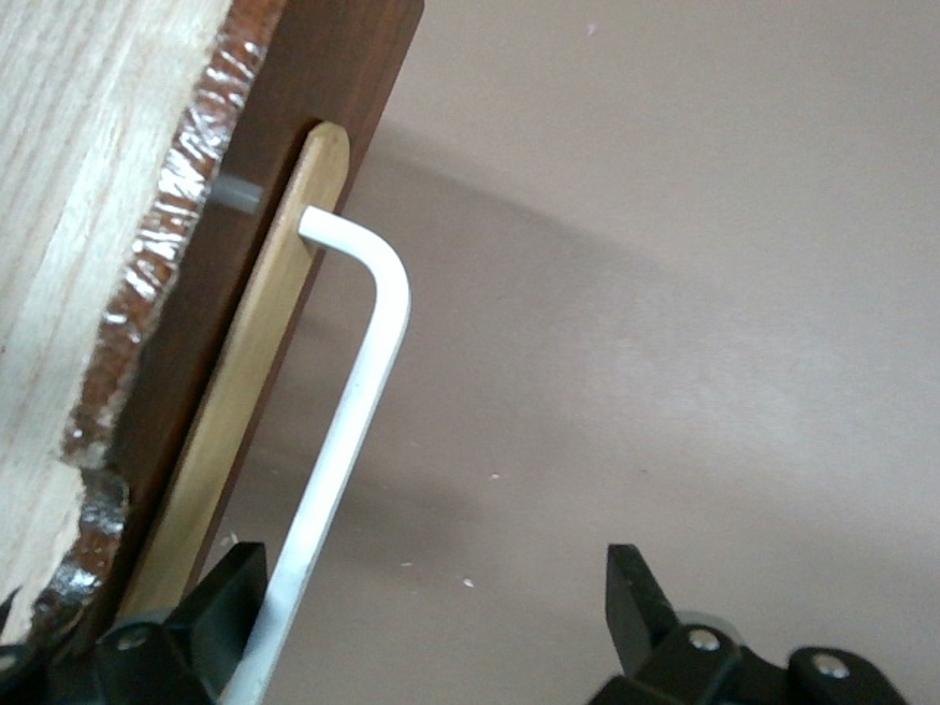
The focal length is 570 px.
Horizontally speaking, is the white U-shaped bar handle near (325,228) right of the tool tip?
no
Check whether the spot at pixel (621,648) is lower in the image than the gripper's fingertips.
yes
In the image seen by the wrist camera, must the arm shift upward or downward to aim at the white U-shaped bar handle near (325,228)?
up
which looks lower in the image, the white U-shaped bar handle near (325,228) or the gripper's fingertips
the gripper's fingertips
